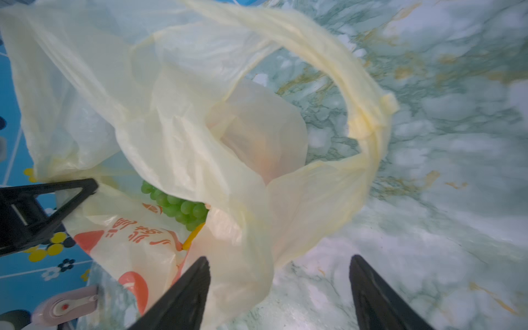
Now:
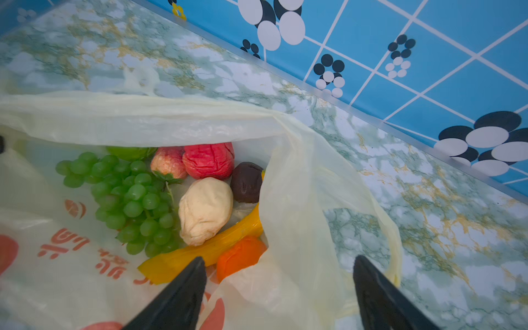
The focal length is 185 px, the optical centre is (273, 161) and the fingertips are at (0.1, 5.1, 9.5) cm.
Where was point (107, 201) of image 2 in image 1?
[159, 199]
